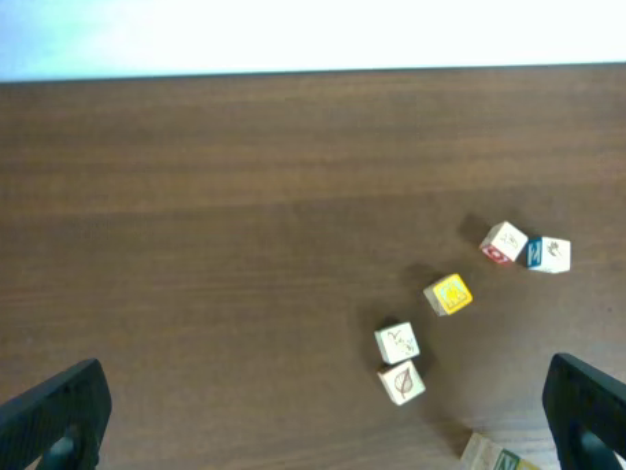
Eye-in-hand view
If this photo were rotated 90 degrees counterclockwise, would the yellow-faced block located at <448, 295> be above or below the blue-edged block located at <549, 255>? below
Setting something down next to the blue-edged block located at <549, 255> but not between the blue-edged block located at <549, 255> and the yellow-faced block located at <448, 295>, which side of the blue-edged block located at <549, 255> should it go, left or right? right
